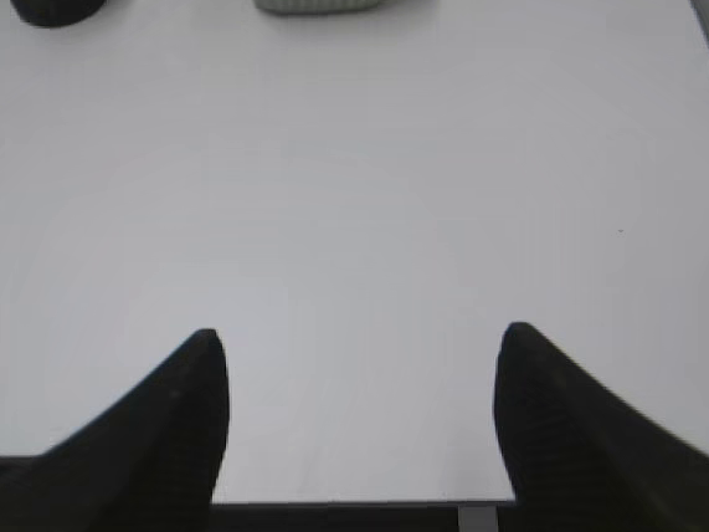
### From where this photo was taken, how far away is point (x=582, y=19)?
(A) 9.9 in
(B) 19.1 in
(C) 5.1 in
B

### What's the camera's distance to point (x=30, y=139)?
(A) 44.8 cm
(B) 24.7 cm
A

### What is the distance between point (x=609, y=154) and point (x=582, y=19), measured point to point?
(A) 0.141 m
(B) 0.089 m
A

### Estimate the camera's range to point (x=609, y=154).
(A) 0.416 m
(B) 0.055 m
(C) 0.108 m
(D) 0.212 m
A

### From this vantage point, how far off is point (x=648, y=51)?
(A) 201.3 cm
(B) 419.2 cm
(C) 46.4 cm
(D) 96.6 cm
C

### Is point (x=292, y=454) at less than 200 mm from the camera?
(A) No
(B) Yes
A

